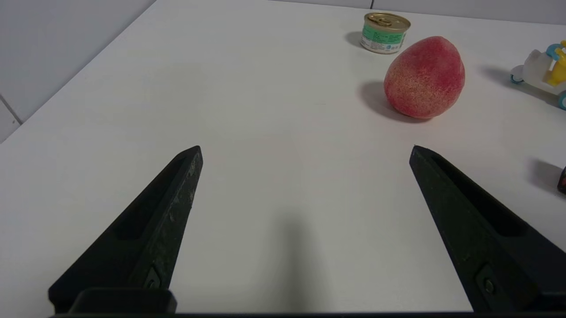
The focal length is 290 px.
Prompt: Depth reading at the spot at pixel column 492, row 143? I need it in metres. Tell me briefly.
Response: Looks like 0.276 m.

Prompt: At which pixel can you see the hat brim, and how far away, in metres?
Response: I can't see the hat brim here.

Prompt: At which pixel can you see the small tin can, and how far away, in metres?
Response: column 384, row 31, 0.386 m

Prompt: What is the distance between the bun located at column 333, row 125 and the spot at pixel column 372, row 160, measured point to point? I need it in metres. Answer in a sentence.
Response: I can't find the bun in this picture.

